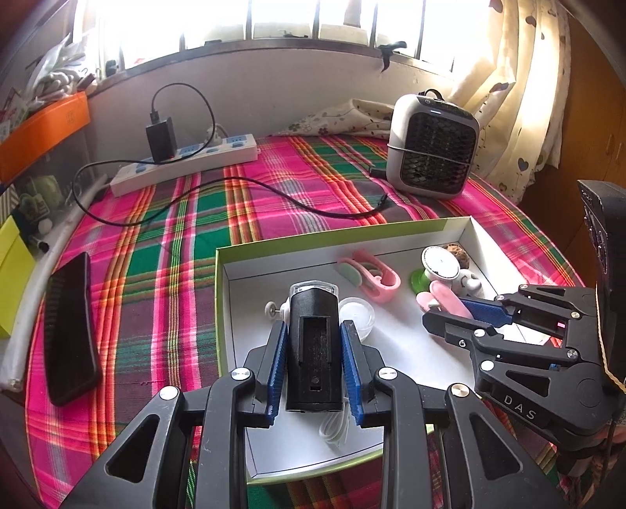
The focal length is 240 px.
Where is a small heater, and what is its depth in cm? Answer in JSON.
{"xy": [433, 140], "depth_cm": 23.1}
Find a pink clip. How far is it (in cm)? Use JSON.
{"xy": [379, 281], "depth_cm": 16.8}
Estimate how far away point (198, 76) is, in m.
0.325
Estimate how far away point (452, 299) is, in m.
0.147
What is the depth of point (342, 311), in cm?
14.9
